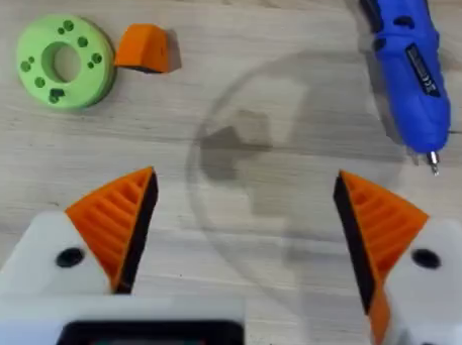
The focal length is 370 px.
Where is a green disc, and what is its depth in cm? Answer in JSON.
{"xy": [61, 29], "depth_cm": 34.4}
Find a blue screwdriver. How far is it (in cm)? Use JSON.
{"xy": [392, 2], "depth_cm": 30.9}
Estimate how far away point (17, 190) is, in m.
0.393
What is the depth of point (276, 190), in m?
0.378
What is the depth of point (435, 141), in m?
0.322
